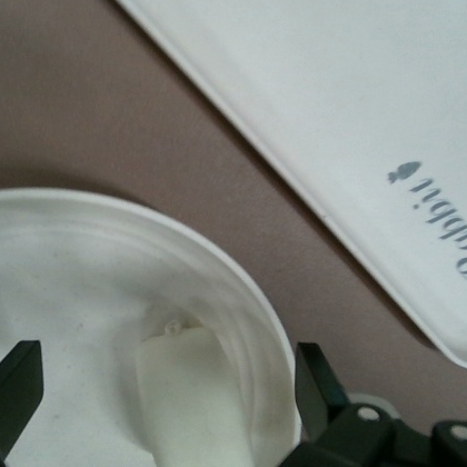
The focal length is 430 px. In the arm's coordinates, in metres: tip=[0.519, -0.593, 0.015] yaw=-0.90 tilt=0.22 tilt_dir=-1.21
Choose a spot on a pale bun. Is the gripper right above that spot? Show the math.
Pale bun: pixel (186, 389)
Spot straight below the gripper: (168, 367)
Error right in the picture ≈ 0.005 m
Error up in the picture ≈ -0.002 m
Picture right, in the arm's axes = (cos(yaw), sin(yaw)) = (cos(-0.90), sin(-0.90)) = (0.622, -0.783)
Picture up, in the arm's axes = (-sin(yaw), cos(yaw)) = (0.783, 0.622)
Move = error right × picture right + error up × picture up = 0.005 × (0.622, -0.783) + (-0.002) × (0.783, 0.622) = (0.002, -0.005) m
New position = tip + move = (0.519, -0.593) + (0.002, -0.005) = (0.521, -0.598) m
Distance to move = √(0.002² + (-0.005)²) = 0.005 m
Lined up (within 0.02 m)? 0.005 < 0.02, so yes
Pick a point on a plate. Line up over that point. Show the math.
Plate: pixel (3, 266)
Spot straight below the gripper: (168, 367)
Error right in the picture ≈ -0.057 m
Error up in the picture ≈ 0.042 m
Picture right, in the arm's axes = (cos(yaw), sin(yaw)) = (cos(-0.90), sin(-0.90)) = (0.622, -0.783)
Picture up, in the arm's axes = (-sin(yaw), cos(yaw)) = (0.783, 0.622)
Move = error right × picture right + error up × picture up = -0.057 × (0.622, -0.783) + 0.042 × (0.783, 0.622) = (-0.003, 0.071) m
New position = tip + move = (0.519, -0.593) + (-0.003, 0.071) = (0.516, -0.522) m
Distance to move = √((-0.003)² + 0.071²) = 0.071 m
Lined up before moving (within 0.02 m)? 0.071 ≥ 0.02, so no
